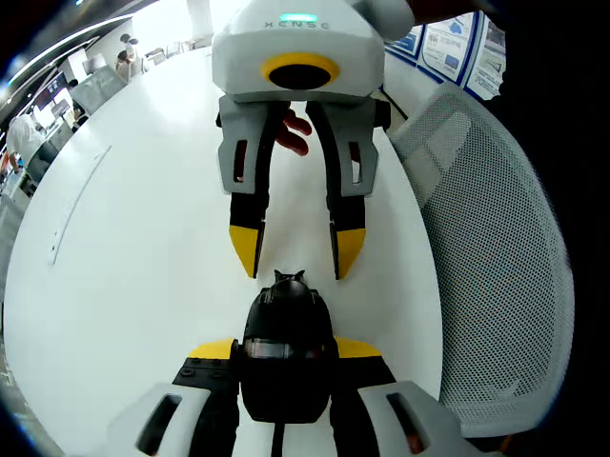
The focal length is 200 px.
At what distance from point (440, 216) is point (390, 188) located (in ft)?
0.30

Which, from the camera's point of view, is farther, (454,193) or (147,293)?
(454,193)

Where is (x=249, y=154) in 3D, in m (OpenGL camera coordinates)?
(-0.028, 0.054, -0.114)

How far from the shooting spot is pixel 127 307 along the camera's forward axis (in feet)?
0.52

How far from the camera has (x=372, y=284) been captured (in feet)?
0.57

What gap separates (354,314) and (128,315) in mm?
237

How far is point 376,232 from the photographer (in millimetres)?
194

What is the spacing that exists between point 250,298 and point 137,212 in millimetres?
200

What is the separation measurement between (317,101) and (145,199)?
25.6 centimetres

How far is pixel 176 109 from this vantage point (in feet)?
1.11

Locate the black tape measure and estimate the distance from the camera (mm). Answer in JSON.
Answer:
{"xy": [283, 366], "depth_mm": 74}

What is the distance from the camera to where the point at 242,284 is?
0.571 ft

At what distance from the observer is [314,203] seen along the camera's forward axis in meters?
0.21

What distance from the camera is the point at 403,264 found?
0.590ft

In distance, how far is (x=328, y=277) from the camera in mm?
176

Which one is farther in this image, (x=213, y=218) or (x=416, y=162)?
(x=416, y=162)

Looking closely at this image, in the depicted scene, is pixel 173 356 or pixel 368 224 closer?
pixel 173 356

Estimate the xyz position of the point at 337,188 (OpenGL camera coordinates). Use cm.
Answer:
(2.7, 3.3, -12.2)
